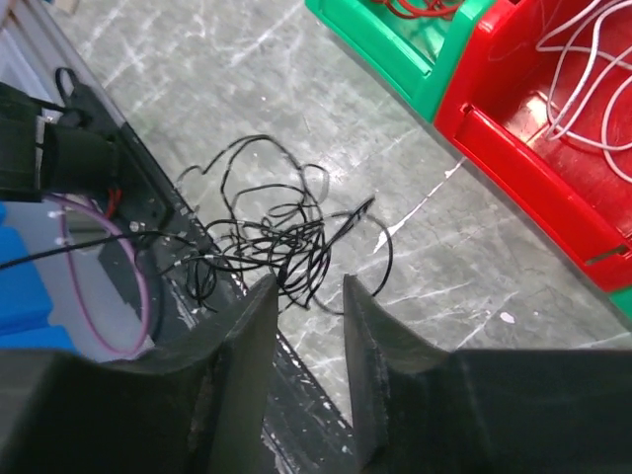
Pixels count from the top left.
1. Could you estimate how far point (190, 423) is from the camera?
5.6 centimeters from the camera.
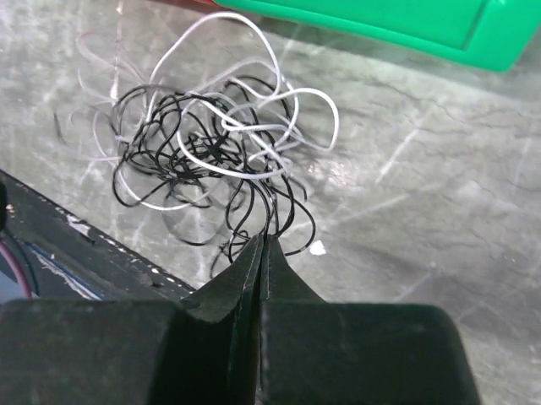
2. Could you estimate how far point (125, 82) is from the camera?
22.7 centimeters from the camera.
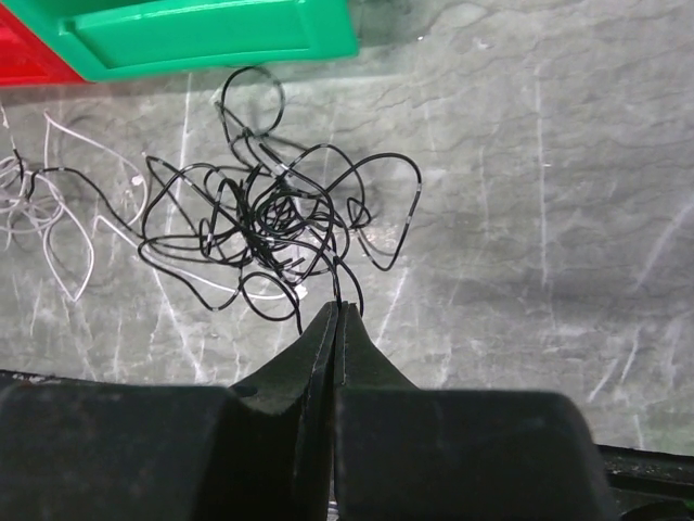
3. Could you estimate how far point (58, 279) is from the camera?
27.1 centimeters from the camera.
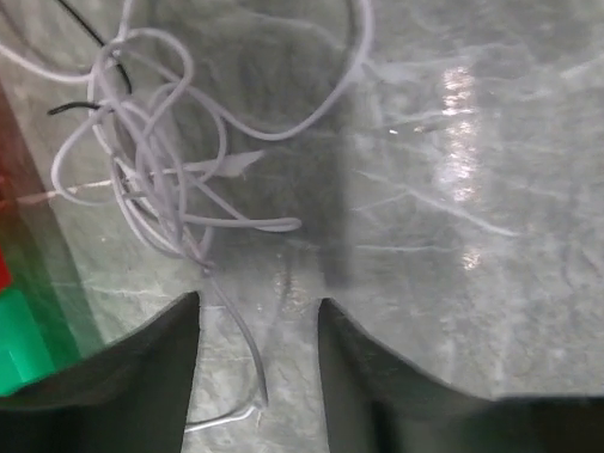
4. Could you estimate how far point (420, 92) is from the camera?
13.6 centimeters from the camera.
